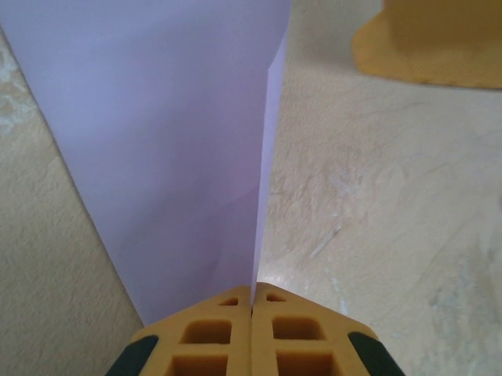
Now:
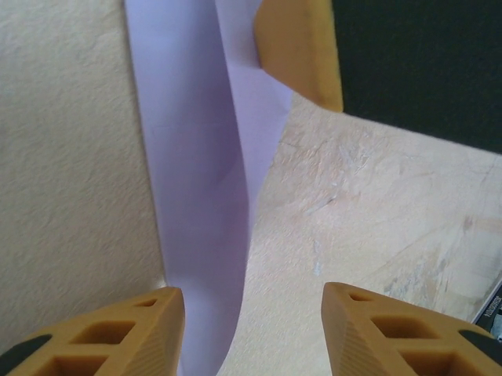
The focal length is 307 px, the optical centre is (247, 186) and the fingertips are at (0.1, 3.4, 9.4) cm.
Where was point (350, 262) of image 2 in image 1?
[379, 288]
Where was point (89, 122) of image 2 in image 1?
[58, 246]
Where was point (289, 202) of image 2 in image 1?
[290, 250]
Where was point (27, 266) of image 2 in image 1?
out of view
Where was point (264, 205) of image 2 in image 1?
[264, 262]
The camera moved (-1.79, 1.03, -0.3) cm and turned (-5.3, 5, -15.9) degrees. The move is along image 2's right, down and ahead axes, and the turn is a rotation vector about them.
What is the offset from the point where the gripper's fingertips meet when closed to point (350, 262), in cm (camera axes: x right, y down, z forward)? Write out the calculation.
Match in image 1: (379, 288)
Lens distortion: small
Corrected for the turn = (379, 288) rotated by (5.3, -5, 15.9) degrees = (318, 282)
Disparity in x = 318 - 350 = -32 px
Pixels from centre = 318 - 247 = 71 px
Depth = (focal length * move right - pixels from centre * move ahead) / disparity = (307 * (-1.79) - 71 * (-0.3)) / (-32) = (-549.53 - (-21.3)) / (-32) = -528.23 / (-32) = 16.5 cm
Right of the camera = (x - centre x) * depth / focal length = (350 - 247) * 16.5 / 307 = 5.5 cm
Down from the camera = (y - centre y) * depth / focal length = (262 - 186) * 16.5 / 307 = 4.1 cm
From the fingertips = (right, down, depth) - fingertips = (5.5, 4.1, 16.5) - (0.1, 3.4, 9.4) = (5.4, 0.7, 7.1) cm
Between the fingers? no
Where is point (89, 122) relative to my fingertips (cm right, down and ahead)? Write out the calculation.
Match in image 1: (58, 246)
Lens distortion: small
Corrected for the turn = (58, 246) rotated by (5.3, -5, 15.9) degrees = (14, 160)
Disparity in x = 14 - 89 = -75 px
Pixels from centre = 14 - 247 = -233 px
Depth = (focal length * move right - pixels from centre * move ahead) / disparity = (307 * (-1.79) - (-233) * (-0.3)) / (-75) = (-549.53 - 69.9) / (-75) = -619.43 / (-75) = 8.3 cm
Right of the camera = (x - centre x) * depth / focal length = (89 - 247) * 8.3 / 307 = -4.3 cm
Down from the camera = (y - centre y) * depth / focal length = (122 - 186) * 8.3 / 307 = -1.7 cm
From the fingertips = (right, down, depth) - fingertips = (-4.3, -1.7, 8.3) - (0.1, 3.4, 9.4) = (-4.4, -5.1, -1.1) cm
Between the fingers? no
